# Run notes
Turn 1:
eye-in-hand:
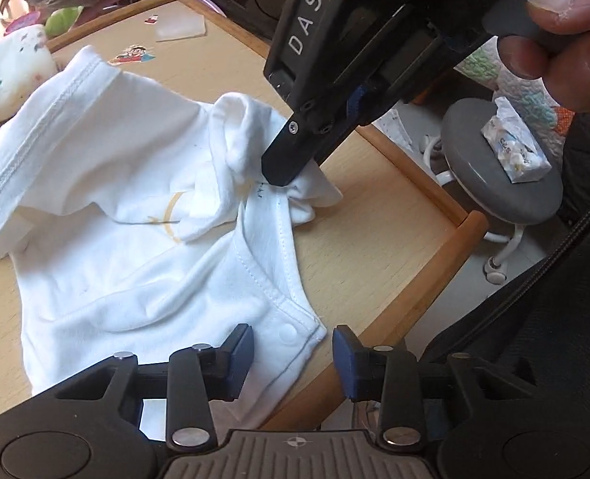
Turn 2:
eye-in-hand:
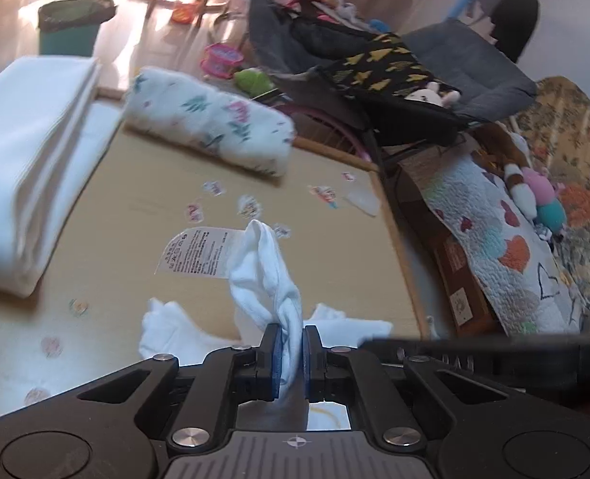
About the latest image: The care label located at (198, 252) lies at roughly 28.5 cm from the camera.
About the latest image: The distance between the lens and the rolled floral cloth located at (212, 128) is 33.2 cm.
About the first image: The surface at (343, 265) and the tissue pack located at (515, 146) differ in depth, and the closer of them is the surface at (343, 265).
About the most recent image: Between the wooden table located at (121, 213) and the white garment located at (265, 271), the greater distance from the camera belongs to the wooden table.
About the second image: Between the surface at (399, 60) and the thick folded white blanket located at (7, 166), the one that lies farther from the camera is the surface at (399, 60).
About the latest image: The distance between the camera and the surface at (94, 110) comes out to 30.3 cm.
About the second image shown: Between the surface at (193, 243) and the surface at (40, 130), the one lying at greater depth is the surface at (193, 243).
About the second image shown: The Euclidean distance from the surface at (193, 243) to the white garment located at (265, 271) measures 14.6 cm.
